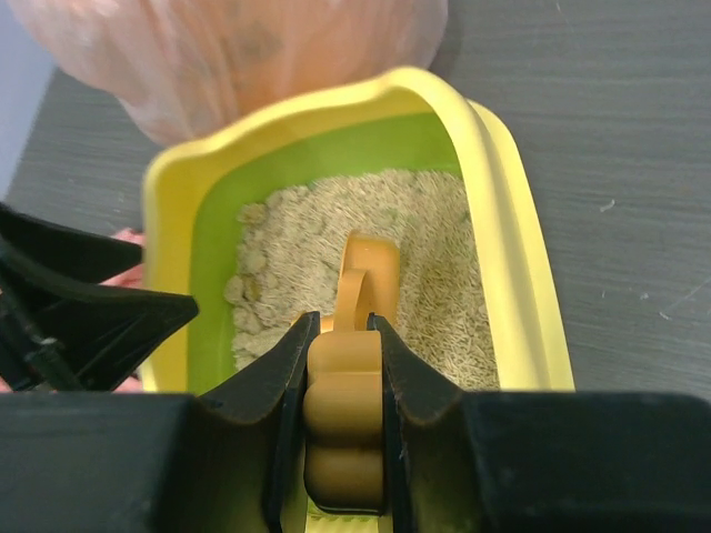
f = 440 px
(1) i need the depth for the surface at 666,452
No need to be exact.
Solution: It's 0.03 metres away.
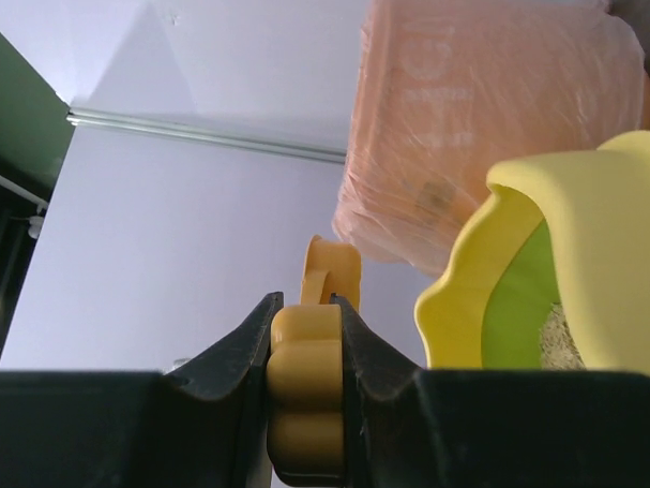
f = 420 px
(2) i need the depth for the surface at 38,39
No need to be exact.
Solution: It's 0.79 metres away.
